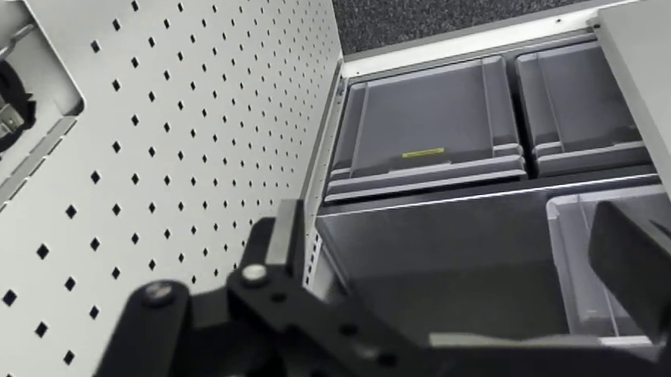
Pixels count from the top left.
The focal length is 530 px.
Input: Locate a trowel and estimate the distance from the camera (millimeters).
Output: This photo doesn't show any trowel.
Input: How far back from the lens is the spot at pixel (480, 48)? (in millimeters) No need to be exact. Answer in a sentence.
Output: The z-distance from the camera to the spot at pixel (480, 48) is 1283 mm.
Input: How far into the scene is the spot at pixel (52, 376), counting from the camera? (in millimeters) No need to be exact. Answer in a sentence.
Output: Measured from the camera, the spot at pixel (52, 376) is 388 mm away.
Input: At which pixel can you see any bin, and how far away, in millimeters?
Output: (570, 240), 852 mm
